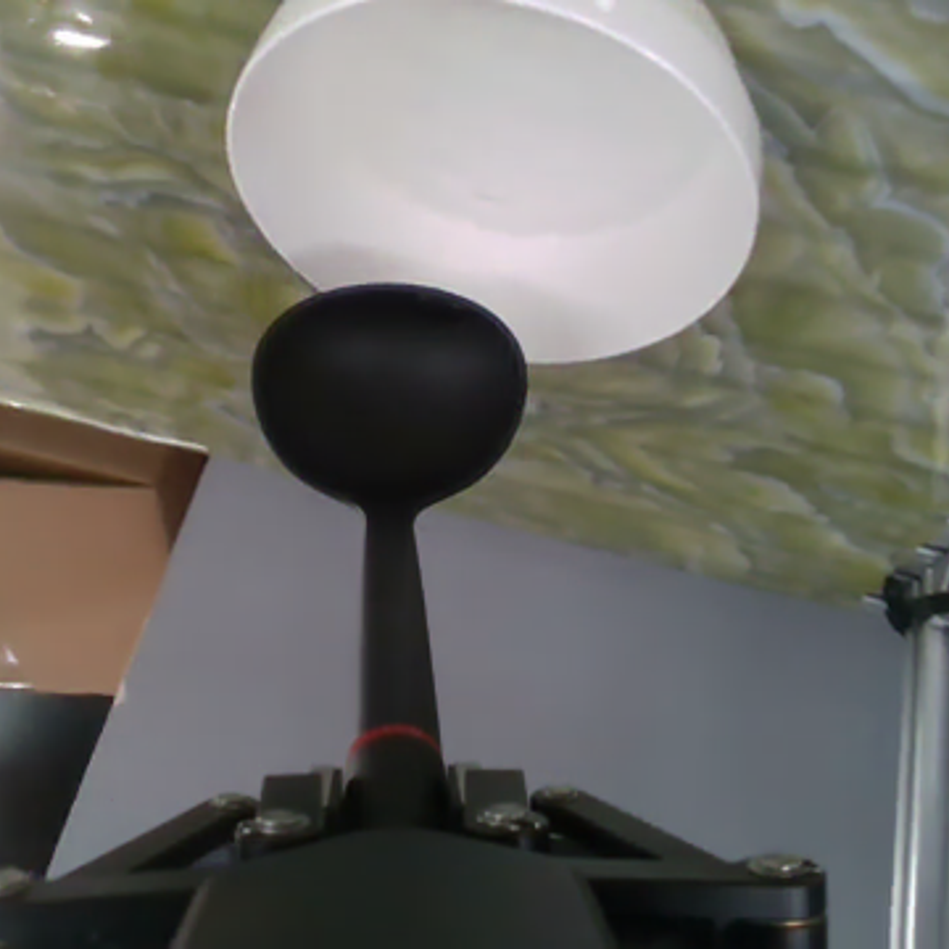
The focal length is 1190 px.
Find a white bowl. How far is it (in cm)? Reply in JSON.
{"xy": [494, 148], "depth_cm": 47.7}
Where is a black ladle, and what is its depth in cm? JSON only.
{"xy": [423, 412], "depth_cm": 30.3}
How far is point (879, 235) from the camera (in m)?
0.494
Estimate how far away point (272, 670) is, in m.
0.812
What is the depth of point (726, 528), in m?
0.739
